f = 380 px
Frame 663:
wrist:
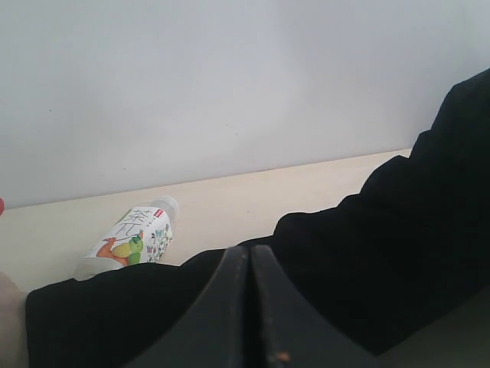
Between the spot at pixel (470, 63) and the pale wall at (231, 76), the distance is 16.3 inches.
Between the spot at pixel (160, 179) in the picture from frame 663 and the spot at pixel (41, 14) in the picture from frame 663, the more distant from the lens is the spot at pixel (160, 179) in the picture from frame 663.
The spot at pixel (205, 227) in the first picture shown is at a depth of 21.7 inches.
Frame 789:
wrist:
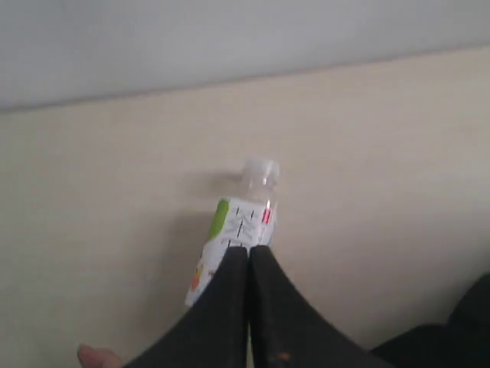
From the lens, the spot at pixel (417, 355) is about 14.0 inches away.
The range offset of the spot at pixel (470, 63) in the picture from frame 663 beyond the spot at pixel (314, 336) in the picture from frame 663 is 23.1 inches.
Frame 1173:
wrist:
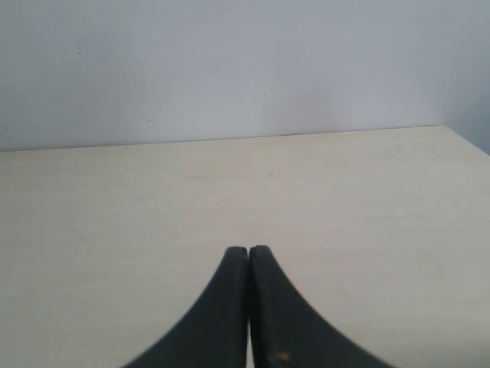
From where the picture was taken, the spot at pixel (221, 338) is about 2.7 inches away.
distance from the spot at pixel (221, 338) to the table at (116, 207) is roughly 18.5 inches
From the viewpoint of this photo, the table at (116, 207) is 19.9 inches away.
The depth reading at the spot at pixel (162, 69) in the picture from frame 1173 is 24.4 inches.
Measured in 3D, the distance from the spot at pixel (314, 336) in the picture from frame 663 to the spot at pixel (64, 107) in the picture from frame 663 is 25.0 inches.
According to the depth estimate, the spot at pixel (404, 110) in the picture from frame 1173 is 26.5 inches from the camera.
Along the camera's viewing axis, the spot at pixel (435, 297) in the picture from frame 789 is 15.2 inches out.
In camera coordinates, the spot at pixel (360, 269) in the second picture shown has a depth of 16.0 inches.
